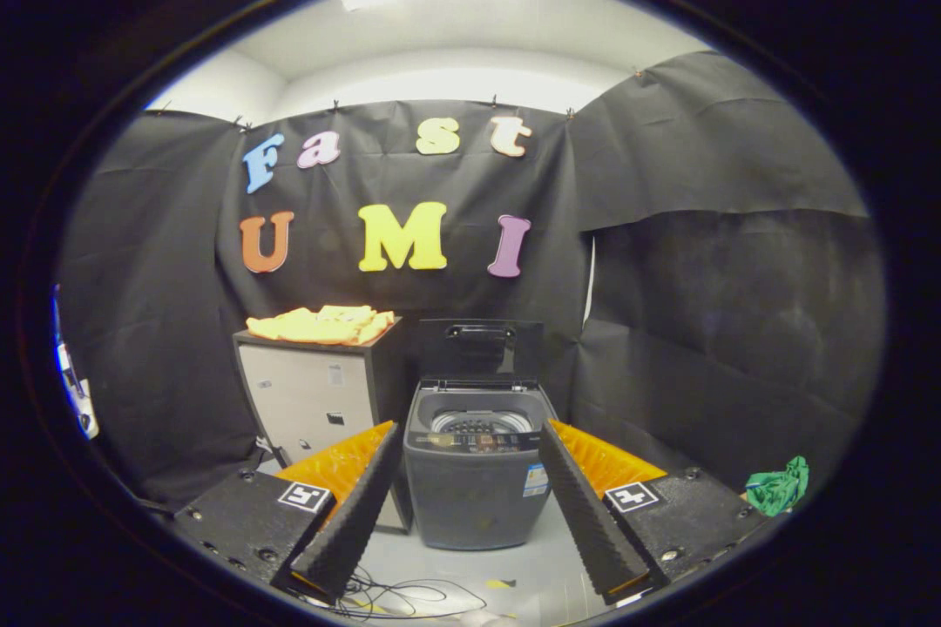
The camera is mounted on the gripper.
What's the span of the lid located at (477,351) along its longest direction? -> 0.341 metres
